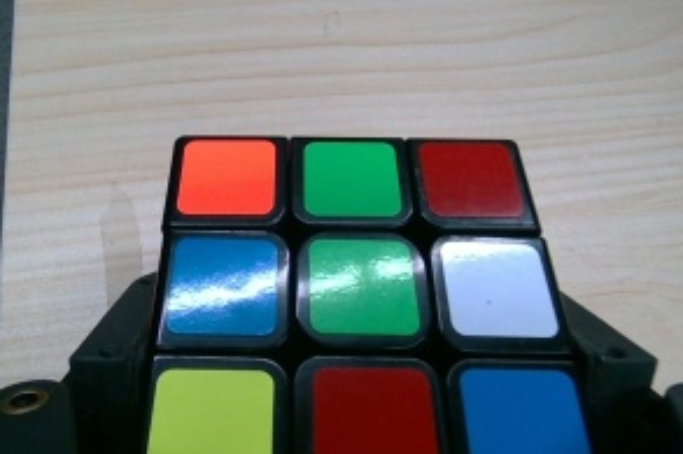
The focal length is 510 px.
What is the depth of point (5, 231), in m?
0.136
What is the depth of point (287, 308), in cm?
7.2
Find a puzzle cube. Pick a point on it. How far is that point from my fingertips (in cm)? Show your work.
Where the fingertips would meet: at (334, 313), depth ≈ 11.4 cm
Puzzle cube: at (357, 315), depth ≈ 7.1 cm
Ahead = object depth - fingertip depth = 7.1 - 11.4 = -4.3 cm
Right of the fingertips ≈ 0.0 cm
Down from the fingertips ≈ -0.2 cm
Total distance = √(ahead² + right² + down²) = √((-4.3)² + 0.0² + (-0.2)²) = 4.3 cm
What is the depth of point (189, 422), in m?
0.062
